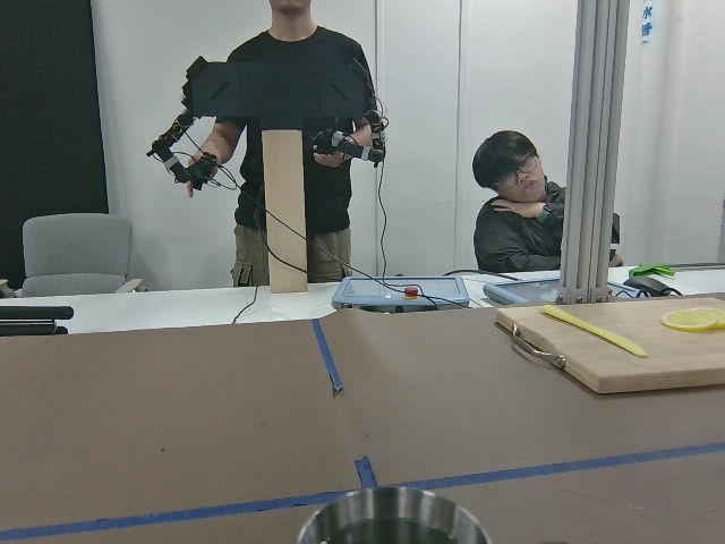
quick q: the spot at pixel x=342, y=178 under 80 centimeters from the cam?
No.
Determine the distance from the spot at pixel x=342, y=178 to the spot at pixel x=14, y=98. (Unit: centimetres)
That's roughly 154 centimeters.
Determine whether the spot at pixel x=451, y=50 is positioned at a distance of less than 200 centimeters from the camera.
No.
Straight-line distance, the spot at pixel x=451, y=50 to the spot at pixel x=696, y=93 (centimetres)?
Roughly 113 centimeters.
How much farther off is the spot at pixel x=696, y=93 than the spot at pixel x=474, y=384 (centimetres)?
My estimate is 187 centimeters.
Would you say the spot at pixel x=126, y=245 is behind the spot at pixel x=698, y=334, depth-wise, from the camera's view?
Yes.
